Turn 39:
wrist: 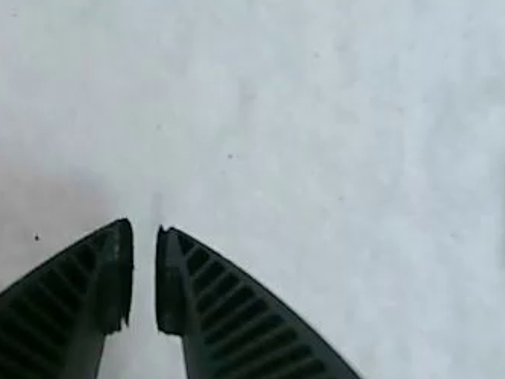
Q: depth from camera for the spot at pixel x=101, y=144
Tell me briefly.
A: Its depth is about 153 mm.
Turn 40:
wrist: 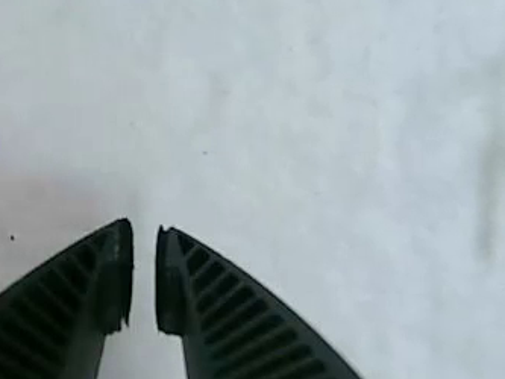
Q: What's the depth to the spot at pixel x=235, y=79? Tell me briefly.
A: The spot at pixel x=235, y=79 sits about 159 mm away.
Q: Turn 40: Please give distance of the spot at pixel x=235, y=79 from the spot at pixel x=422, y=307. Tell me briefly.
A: Just about 67 mm.
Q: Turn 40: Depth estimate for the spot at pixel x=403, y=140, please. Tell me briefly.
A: Approximately 164 mm.
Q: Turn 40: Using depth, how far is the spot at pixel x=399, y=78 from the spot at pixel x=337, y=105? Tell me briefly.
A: It's about 16 mm.
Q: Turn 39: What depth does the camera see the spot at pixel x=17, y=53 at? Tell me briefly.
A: It's 151 mm away.
